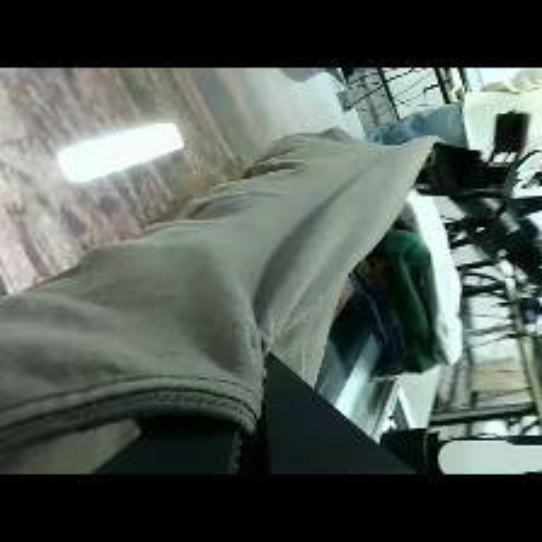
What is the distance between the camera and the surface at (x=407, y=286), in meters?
Approximately 0.954 meters.

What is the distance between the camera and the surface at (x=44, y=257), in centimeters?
The camera is 44.1 centimeters from the surface at (x=44, y=257).

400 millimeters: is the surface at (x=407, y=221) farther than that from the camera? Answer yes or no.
yes

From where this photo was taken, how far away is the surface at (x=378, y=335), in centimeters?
Estimated at 100.4 centimeters.

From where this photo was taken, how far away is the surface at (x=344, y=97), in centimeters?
Somewhere near 119.7 centimeters.

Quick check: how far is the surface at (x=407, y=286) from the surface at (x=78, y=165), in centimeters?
Best guess: 61.9 centimeters.

